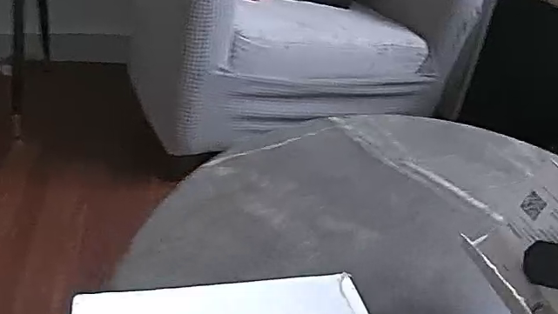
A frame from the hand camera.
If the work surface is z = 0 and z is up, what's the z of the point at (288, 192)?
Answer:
About 0.000 m.
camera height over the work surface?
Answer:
About 0.172 m.
